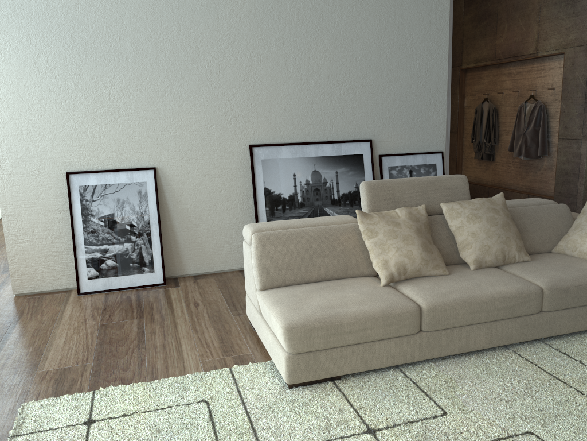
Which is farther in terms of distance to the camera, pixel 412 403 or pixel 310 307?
pixel 310 307

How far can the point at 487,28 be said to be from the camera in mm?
6966

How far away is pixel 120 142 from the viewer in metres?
4.18

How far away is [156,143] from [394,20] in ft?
8.00

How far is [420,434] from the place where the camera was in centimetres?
217

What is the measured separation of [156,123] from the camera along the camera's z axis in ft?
13.9

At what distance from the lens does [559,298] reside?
2.96m

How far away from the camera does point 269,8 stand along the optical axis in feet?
14.2

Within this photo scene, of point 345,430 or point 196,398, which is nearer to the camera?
point 345,430

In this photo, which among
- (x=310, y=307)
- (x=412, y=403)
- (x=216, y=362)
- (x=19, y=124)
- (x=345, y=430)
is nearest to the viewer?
(x=345, y=430)

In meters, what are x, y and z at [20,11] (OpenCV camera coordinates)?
(-2.04, -1.56, 3.81)

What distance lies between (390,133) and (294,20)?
1.36 metres

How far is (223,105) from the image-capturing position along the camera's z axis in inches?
172

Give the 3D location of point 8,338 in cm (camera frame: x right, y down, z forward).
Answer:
(-187, 77, 334)

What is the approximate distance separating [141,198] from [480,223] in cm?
267

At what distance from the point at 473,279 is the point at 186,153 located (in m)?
2.56

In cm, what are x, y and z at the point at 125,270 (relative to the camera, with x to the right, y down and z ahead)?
(-139, 41, 423)

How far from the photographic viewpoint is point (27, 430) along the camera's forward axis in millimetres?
2300

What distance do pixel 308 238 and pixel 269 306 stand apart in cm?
55

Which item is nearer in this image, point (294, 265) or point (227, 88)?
point (294, 265)

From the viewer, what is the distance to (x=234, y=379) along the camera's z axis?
267cm

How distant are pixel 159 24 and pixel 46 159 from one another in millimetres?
1404

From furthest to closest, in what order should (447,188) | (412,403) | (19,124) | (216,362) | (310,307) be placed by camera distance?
(19,124), (447,188), (216,362), (310,307), (412,403)
